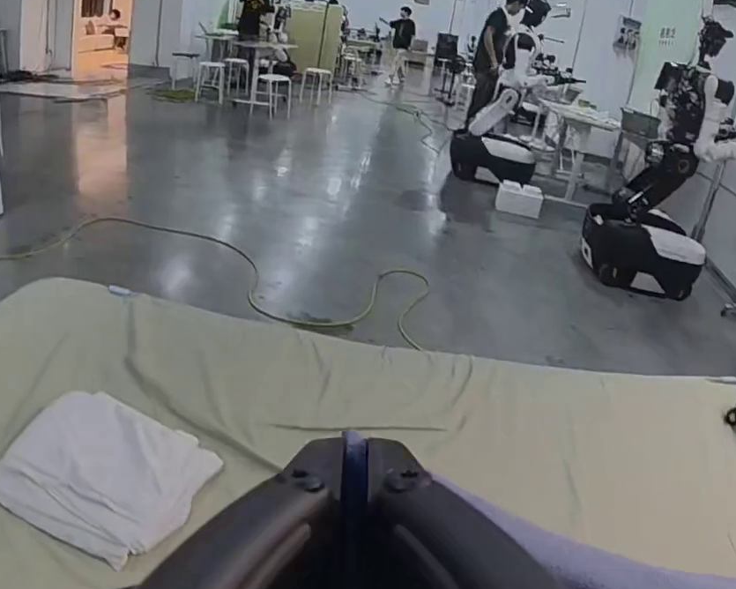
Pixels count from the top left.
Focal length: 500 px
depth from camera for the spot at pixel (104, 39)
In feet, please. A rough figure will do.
~18 feet
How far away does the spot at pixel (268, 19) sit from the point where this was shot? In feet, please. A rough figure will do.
~18 feet
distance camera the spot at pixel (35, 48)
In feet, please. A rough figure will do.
~17 feet
